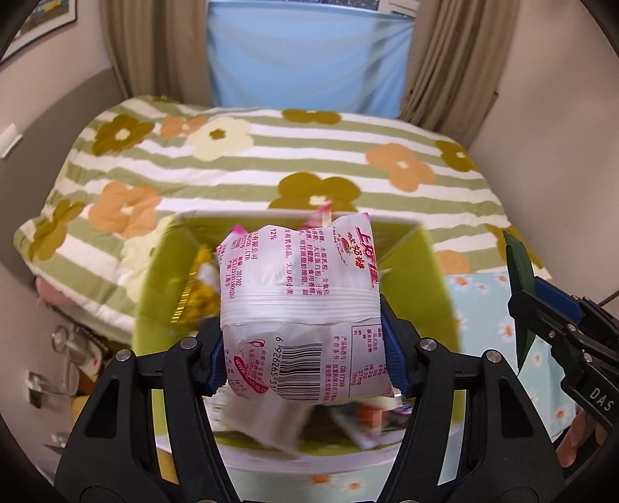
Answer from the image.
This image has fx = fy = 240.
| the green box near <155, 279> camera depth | 0.215 m |
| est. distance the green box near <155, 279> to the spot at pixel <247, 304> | 0.196 m |
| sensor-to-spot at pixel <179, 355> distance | 0.067 m |
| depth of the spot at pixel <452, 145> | 1.076 m |
